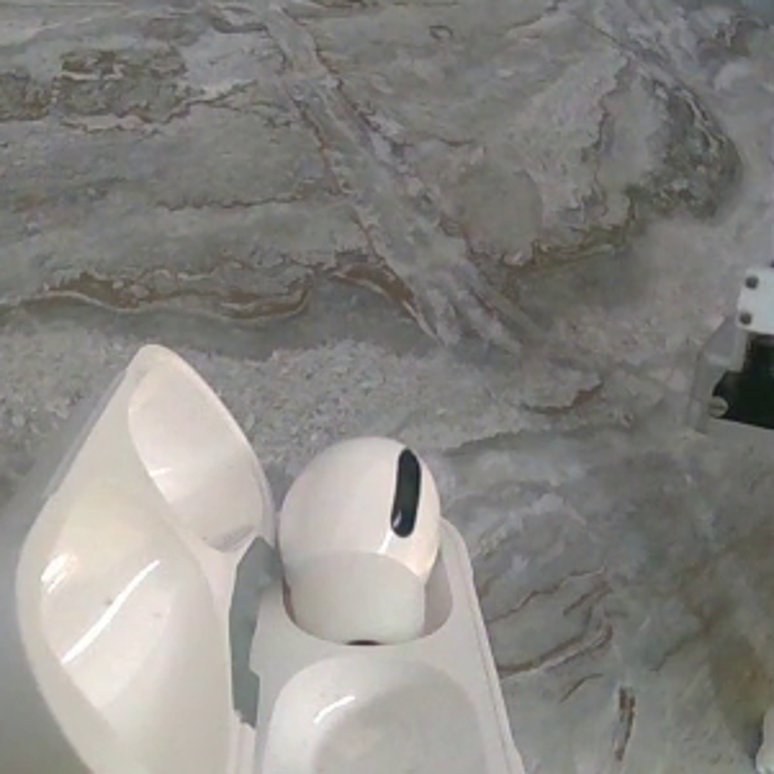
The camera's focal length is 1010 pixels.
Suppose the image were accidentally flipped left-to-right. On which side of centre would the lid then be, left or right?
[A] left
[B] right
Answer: [B]
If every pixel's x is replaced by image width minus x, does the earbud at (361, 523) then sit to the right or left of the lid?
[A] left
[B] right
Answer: [A]
